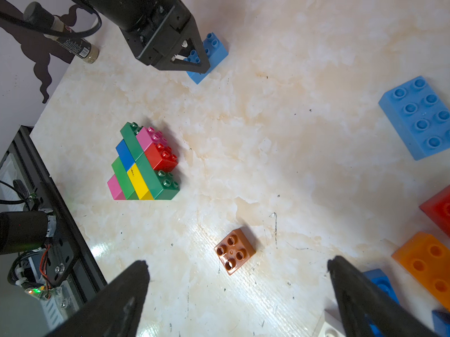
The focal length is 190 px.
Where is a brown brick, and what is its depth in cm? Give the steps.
Pixel: (235, 251)
Opposite edges: (223, 239), (244, 262)
Size in pixels = √((244 − 223)² + (262 − 239)²) = 31 px
Actual size ≈ 3.2 cm
Depth = focal length × actual size / size in pixels = 190 × 3.2 / 31 = 19.6 cm
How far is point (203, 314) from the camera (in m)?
0.223
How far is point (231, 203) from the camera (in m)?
0.238
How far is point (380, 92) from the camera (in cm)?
20.1
